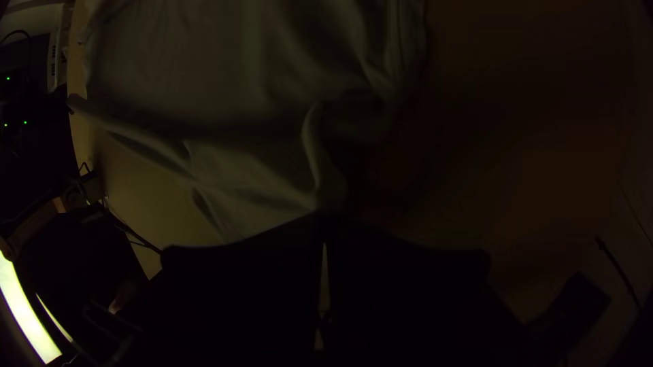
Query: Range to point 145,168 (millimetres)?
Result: Around 269 millimetres
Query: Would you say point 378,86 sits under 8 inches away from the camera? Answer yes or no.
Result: Yes
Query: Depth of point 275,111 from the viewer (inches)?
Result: Around 5.9 inches
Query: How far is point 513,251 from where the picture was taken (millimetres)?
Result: Around 163 millimetres
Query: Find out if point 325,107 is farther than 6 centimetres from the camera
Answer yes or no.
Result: Yes
